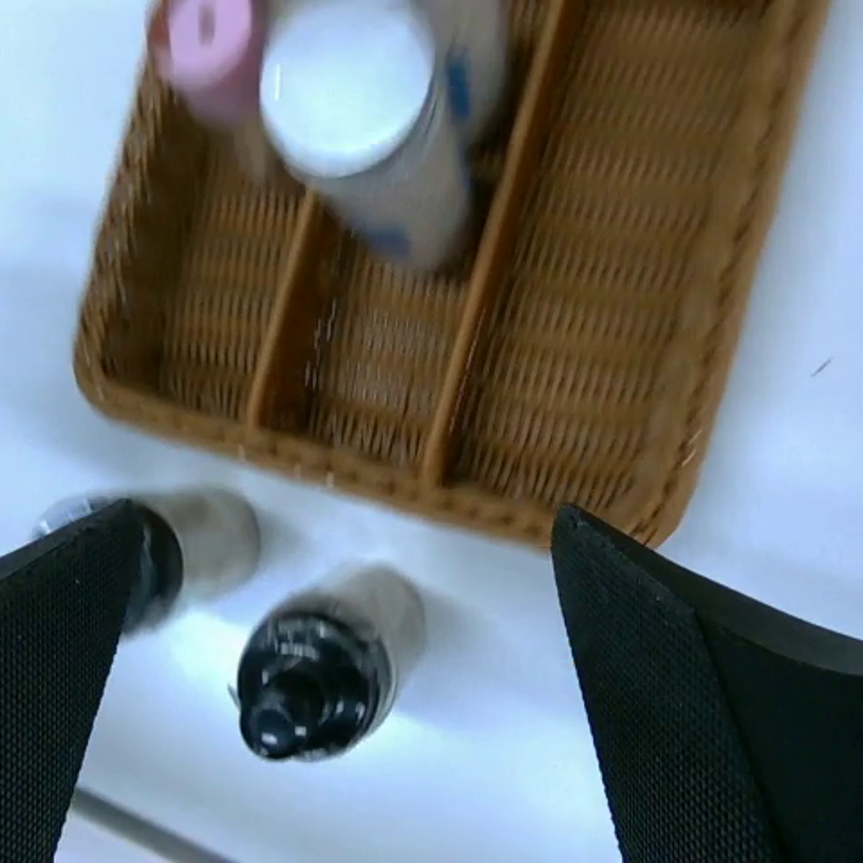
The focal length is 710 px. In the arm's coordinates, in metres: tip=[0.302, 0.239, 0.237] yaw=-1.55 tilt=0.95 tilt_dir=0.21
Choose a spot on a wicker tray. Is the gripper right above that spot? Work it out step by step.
Wicker tray: pixel (542, 376)
Going straight down, the gripper lands at: (458, 492)
Offset right in the image ≈ 0.034 m
Offset up in the image ≈ 0.055 m
Image right, in the arm's axes = (cos(yaw), sin(yaw)) = (cos(-1.55), sin(-1.55)) = (0.021, -1.000)
Image up, in the arm's axes = (-sin(yaw), cos(yaw)) = (1.000, 0.021)
Move = offset right × image right + offset up × image up = 0.034 × (0.021, -1.000) + 0.055 × (1.000, 0.021) = (0.056, -0.033) m
New position = tip + move = (0.302, 0.239) + (0.056, -0.033) = (0.358, 0.206) m
Length of the move = √(0.056² + (-0.033)²) = 0.065 m
Lined up (within 0.02 m)? 0.065 ≥ 0.02, so no
